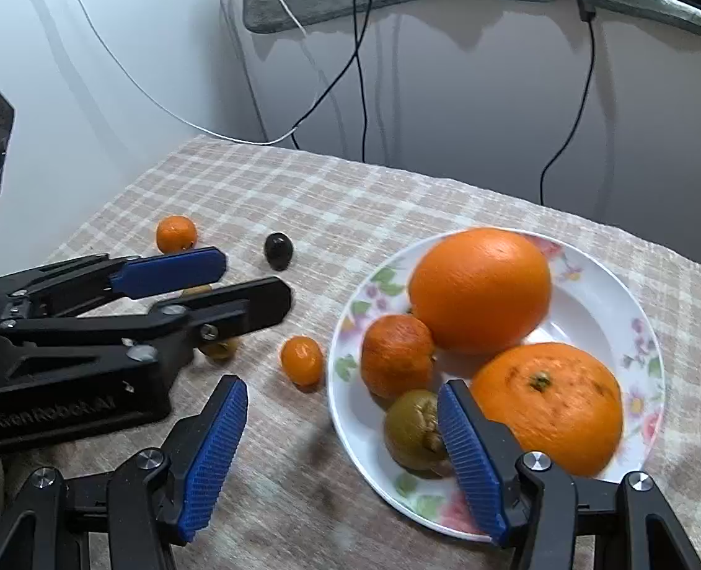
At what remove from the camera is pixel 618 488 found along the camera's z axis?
6.3 centimetres

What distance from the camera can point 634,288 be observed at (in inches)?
8.59

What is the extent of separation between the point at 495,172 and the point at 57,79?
0.555 meters

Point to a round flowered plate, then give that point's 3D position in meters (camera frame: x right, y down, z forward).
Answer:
(640, 330), at (0.161, 0.025, 0.165)

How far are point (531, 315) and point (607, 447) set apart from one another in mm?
76

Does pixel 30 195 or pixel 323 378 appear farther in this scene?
pixel 30 195

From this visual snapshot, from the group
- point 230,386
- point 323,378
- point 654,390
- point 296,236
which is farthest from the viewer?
point 296,236

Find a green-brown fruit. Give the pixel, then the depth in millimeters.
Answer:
(411, 428), 142 millimeters

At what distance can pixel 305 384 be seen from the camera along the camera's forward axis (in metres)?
0.206

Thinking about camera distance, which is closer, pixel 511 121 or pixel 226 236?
pixel 226 236

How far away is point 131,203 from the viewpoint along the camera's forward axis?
1.304ft

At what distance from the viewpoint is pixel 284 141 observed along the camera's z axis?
613 mm

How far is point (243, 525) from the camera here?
0.159 m

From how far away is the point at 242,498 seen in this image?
170 millimetres

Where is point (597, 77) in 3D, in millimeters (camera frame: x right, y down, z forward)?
(256, -213, 288)

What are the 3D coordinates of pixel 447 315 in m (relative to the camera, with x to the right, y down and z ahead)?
(0.045, 0.014, 0.174)

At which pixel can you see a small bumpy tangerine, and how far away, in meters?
[395,355], 0.159 meters

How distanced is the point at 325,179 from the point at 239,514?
0.947 ft

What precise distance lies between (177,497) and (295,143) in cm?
61.3

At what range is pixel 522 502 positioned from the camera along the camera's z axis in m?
0.065
